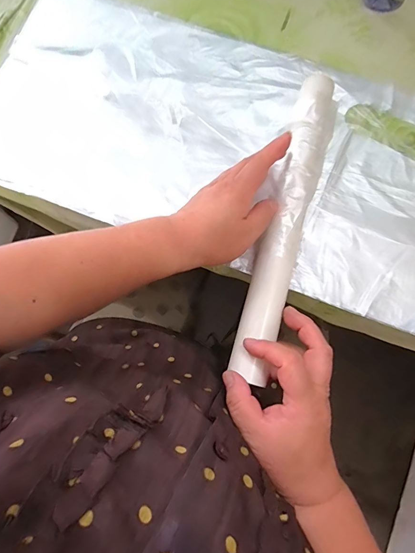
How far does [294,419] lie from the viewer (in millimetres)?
296

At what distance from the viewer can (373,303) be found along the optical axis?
38.5 cm

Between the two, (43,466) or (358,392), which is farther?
(358,392)

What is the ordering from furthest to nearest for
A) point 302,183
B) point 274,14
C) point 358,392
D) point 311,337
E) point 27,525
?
point 358,392 > point 274,14 > point 302,183 > point 311,337 > point 27,525

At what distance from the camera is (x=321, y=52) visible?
46.2 cm

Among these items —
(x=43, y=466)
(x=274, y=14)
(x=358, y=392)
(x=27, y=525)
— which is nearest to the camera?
(x=27, y=525)

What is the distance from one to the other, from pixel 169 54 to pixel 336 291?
0.375 meters

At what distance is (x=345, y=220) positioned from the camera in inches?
15.79

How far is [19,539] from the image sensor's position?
0.535 feet

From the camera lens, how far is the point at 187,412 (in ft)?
0.919

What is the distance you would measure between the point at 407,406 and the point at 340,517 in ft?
2.593

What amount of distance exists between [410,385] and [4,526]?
1.021 metres

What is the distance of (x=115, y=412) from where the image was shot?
0.241 metres

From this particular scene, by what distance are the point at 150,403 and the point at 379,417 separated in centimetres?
88.2

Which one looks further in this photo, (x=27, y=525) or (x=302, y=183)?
(x=302, y=183)

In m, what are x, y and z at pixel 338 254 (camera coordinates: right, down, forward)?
(0.147, -0.025, 0.395)

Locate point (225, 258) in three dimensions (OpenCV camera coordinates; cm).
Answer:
(1.8, -1.8, 34.4)

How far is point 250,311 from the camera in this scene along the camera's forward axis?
35.7 cm

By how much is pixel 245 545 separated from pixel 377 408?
0.904m

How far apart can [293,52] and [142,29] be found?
0.684 feet

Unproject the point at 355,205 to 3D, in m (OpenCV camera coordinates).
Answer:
(0.175, -0.084, 0.414)

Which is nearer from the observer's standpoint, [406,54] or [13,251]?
[13,251]

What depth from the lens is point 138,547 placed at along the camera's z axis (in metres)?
0.187
